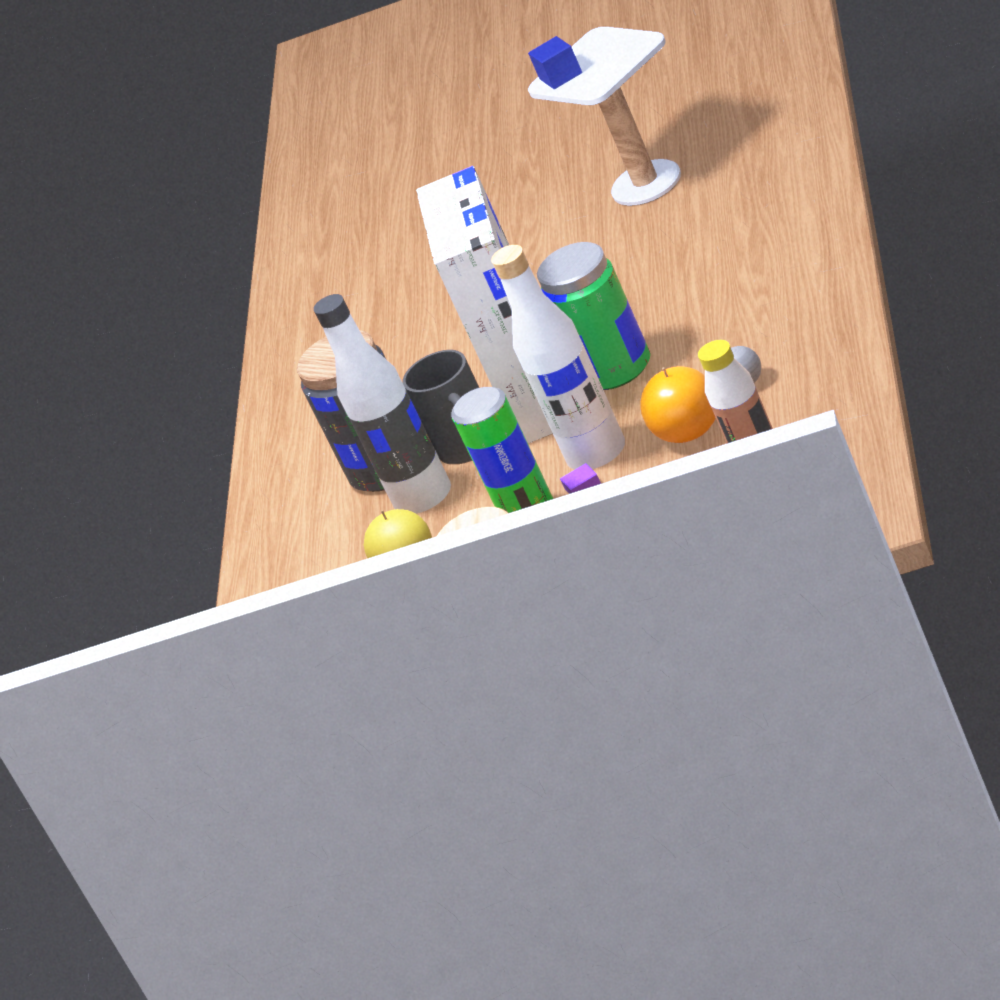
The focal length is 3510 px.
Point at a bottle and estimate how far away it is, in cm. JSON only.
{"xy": [382, 414], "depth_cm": 328.8}
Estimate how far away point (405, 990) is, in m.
2.879
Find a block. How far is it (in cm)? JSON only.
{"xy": [555, 62], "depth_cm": 357.3}
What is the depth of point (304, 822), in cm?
277.6
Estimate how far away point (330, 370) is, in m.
3.337
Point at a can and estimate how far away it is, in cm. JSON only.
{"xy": [500, 450], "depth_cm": 320.8}
